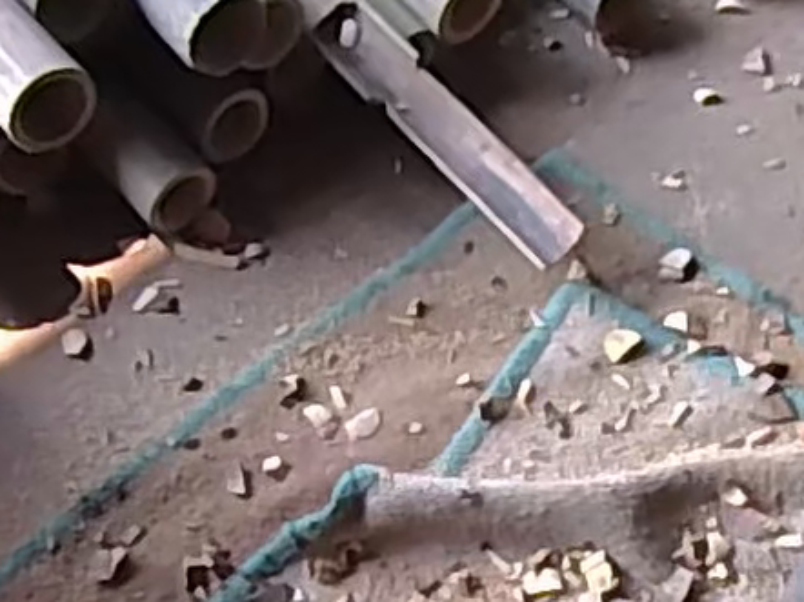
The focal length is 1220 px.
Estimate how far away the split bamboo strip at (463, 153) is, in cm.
75.3
